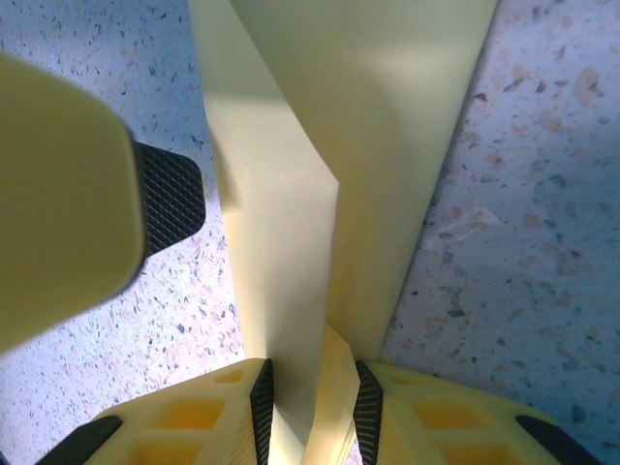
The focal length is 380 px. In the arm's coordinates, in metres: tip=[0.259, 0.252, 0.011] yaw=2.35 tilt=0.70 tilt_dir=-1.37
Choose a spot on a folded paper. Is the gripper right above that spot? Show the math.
Folded paper: pixel (349, 145)
Spot straight below the gripper: (317, 377)
Gap right in the picture ≈ 0.008 m
Gap up in the picture ≈ 0.055 m
Picture right, in the arm's axes = (cos(yaw), sin(yaw)) = (cos(2.35), sin(2.35)) = (-0.703, 0.711)
Picture up, in the arm's axes = (-sin(yaw), cos(yaw)) = (-0.711, -0.703)
Move = gap right * picture right + gap up * picture up = 0.008 * (-0.703, 0.711) + 0.055 * (-0.711, -0.703) = (-0.045, -0.033) m
Target = tip + move = (0.259, 0.252) + (-0.045, -0.033) = (0.214, 0.219) m
Distance to move = sqrt((-0.045)^2 + (-0.033)^2) = 0.056 m
Lined up (within 0.02 m)? 0.056 >= 0.02, so no
